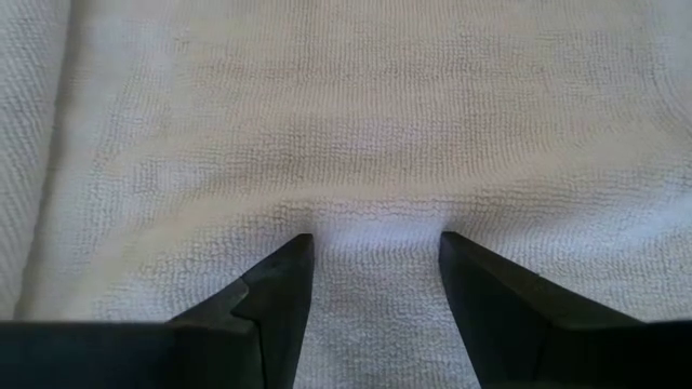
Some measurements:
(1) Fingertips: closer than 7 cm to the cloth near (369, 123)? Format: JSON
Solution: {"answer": true}
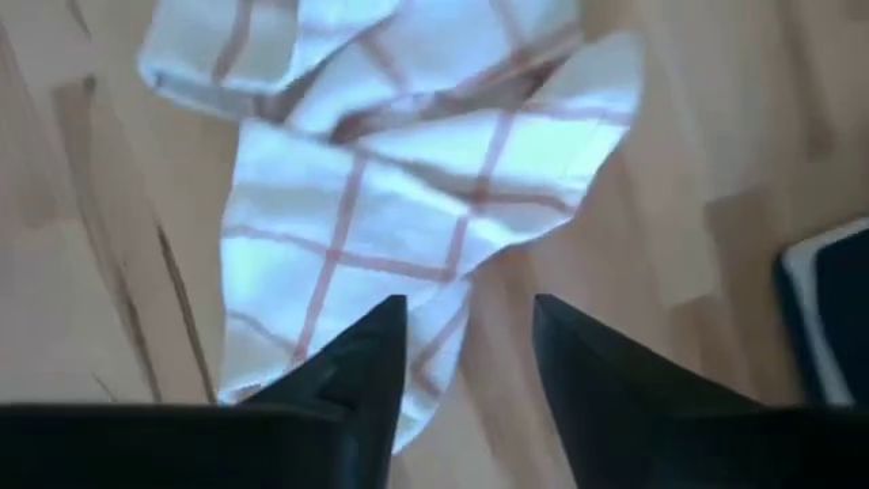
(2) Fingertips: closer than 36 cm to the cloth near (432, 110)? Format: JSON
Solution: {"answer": true}
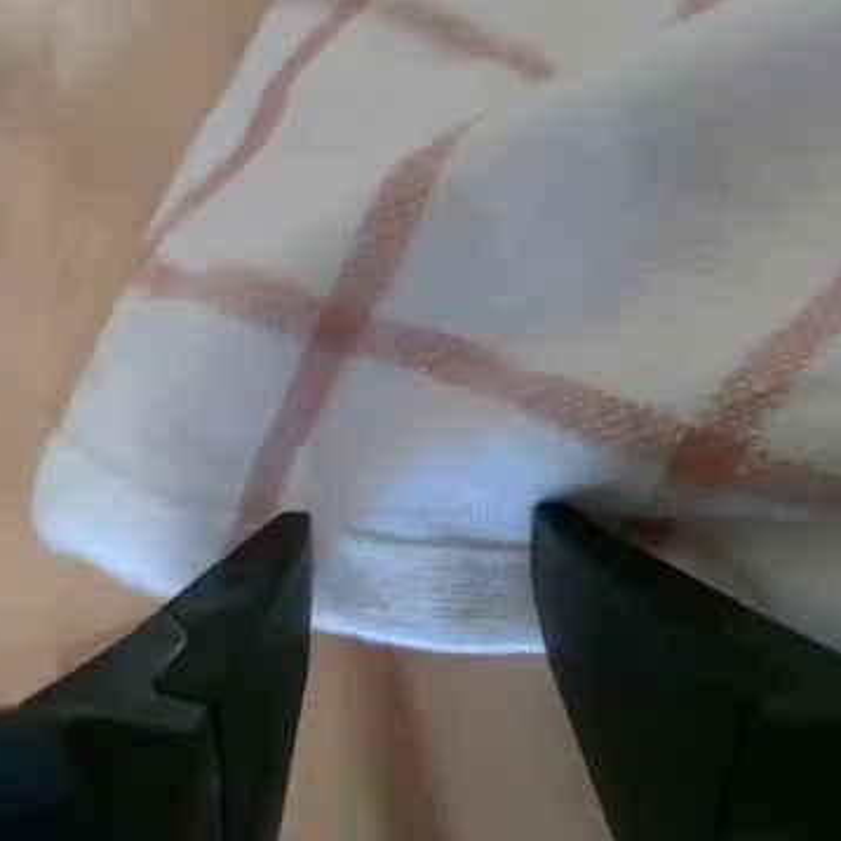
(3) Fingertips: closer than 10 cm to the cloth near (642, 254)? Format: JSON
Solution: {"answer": true}
